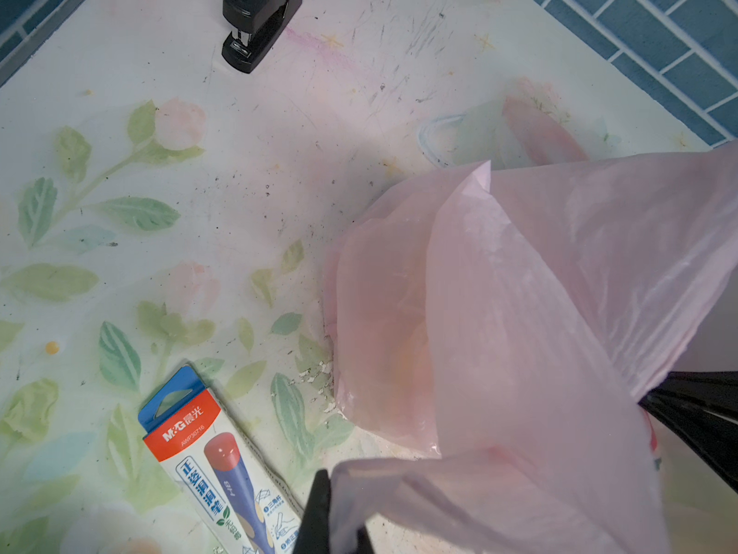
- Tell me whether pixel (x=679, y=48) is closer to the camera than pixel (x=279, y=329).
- Nope.
